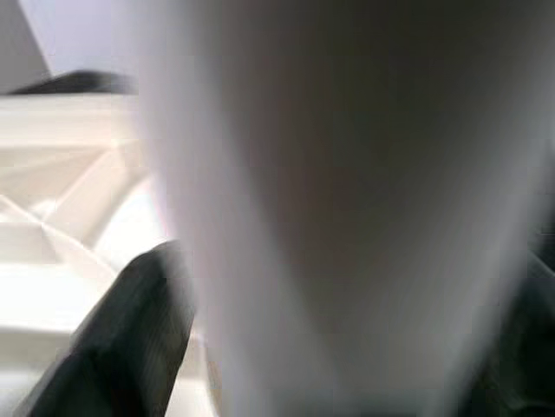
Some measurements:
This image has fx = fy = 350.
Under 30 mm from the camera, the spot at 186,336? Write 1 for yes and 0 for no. 0
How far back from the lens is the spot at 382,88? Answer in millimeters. 37 mm
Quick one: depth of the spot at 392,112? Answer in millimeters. 38 mm
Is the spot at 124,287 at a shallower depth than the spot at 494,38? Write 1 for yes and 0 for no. 0
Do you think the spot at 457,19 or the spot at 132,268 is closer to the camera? the spot at 457,19
